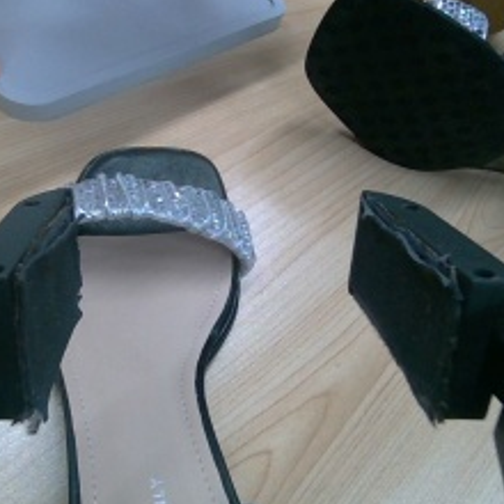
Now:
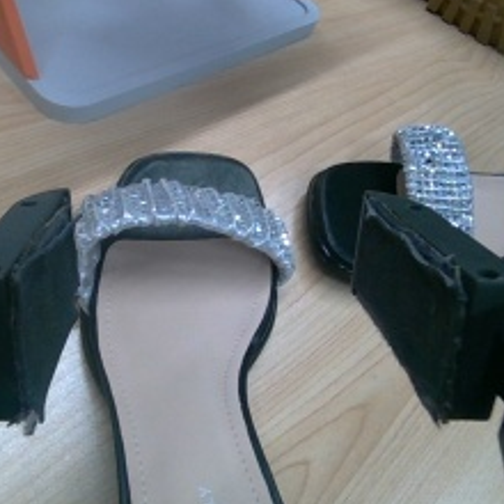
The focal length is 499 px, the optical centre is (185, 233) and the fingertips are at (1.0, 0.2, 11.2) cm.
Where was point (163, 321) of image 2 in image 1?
[122, 316]
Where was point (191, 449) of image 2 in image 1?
[145, 443]
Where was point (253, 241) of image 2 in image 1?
[210, 233]
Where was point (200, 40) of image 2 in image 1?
[164, 35]
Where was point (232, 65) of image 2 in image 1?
[197, 59]
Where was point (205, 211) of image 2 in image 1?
[159, 205]
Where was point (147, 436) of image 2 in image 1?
[100, 430]
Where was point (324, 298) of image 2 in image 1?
[288, 288]
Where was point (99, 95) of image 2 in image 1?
[61, 92]
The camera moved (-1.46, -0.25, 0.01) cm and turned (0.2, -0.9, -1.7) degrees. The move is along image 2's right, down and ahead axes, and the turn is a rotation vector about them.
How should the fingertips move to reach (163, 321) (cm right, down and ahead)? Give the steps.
In image 1: (122, 316)
Lens distortion: small
With the camera's turn undone = (122, 316) rotated by (-0.2, 0.9, 1.7) degrees = (127, 316)
Parallax in x = 127 − 163 = -36 px
Pixels from centre = 127 − 185 = -58 px
Depth = (focal length × move right − pixels from centre × move ahead) / parallax = (499 × (-1.46) − (-58) × 0.01) / (-36) = (-728.54 − (-0.58)) / (-36) = -727.96 / (-36) = 20.2 cm
Right of the camera = (x − centre x) × depth / focal length = (163 − 185) × 20.2 / 499 = -0.9 cm
Down from the camera = (y − centre y) × depth / focal length = (321 − 233) × 20.2 / 499 = 3.6 cm
Offset = (right, down, depth) − fingertips = (-0.9, 3.6, 20.2) − (1.0, 0.2, 11.2) = (-1.9, 3.4, 9.0) cm
Between the fingers? no
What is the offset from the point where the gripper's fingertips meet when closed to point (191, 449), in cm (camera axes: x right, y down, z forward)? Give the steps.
In image 1: (145, 443)
Lens distortion: small
With the camera's turn undone = (145, 443) rotated by (-0.2, 0.9, 1.7) degrees = (147, 444)
Parallax in x = 147 − 191 = -44 px
Pixels from centre = 147 − 185 = -38 px
Depth = (focal length × move right − pixels from centre × move ahead) / parallax = (499 × (-1.46) − (-38) × 0.01) / (-44) = (-728.54 − (-0.38)) / (-44) = -728.16 / (-44) = 16.5 cm
Right of the camera = (x − centre x) × depth / focal length = (191 − 185) × 16.5 / 499 = 0.2 cm
Down from the camera = (y − centre y) × depth / focal length = (449 − 233) × 16.5 / 499 = 7.1 cm
Offset = (right, down, depth) − fingertips = (0.2, 7.1, 16.5) − (1.0, 0.2, 11.2) = (-0.8, 6.9, 5.3) cm
Between the fingers? no
